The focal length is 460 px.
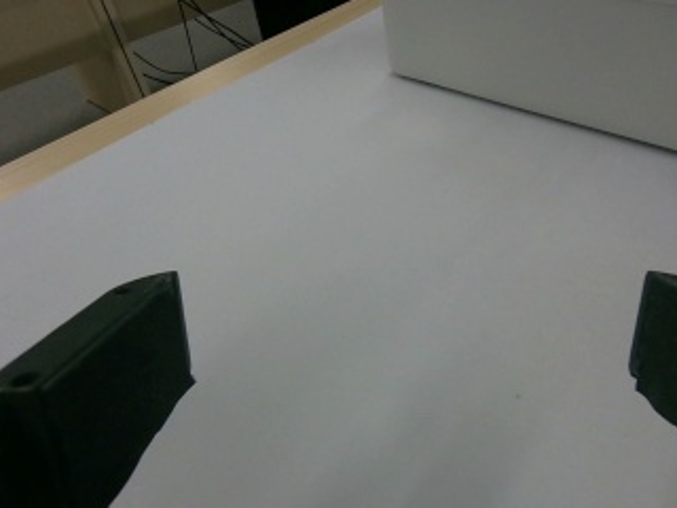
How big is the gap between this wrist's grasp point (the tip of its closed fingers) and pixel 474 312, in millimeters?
127

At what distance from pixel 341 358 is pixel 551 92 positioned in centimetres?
24.9

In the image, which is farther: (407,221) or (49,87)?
(49,87)

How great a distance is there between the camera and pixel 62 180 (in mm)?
354

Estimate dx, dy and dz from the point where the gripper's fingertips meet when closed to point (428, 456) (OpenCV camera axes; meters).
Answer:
(0.018, 0.073, 0.068)

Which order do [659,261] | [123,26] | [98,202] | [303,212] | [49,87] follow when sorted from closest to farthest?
[659,261], [303,212], [98,202], [123,26], [49,87]

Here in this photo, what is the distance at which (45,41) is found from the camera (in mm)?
1439

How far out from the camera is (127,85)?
1.62m

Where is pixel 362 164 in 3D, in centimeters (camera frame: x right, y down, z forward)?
(1.8, -6.4, 32.9)

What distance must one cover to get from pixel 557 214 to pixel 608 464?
149 mm

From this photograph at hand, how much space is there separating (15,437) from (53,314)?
228mm

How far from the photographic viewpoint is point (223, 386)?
0.702ft

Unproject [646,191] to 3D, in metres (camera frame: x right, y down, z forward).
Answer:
(0.196, -0.040, 0.276)

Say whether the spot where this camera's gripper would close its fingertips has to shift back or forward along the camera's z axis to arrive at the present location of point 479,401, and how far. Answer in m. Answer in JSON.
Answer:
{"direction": "forward", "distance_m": 0.081}

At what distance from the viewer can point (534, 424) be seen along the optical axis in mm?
183

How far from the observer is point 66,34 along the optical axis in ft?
4.82

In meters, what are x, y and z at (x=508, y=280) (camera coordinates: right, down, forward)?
(0.091, 0.014, 0.239)

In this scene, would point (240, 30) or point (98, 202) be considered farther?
point (240, 30)

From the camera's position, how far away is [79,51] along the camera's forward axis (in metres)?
1.52

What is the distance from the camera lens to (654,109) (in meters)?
0.28

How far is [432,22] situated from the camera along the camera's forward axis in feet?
1.15

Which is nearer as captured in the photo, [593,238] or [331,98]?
[593,238]

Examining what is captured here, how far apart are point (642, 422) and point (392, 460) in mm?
104

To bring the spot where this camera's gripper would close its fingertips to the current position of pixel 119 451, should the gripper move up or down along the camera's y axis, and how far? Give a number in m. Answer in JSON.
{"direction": "down", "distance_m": 0.022}

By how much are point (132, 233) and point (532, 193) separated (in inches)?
10.06

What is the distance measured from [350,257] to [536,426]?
130mm

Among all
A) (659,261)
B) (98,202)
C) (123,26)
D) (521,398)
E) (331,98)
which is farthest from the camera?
(123,26)
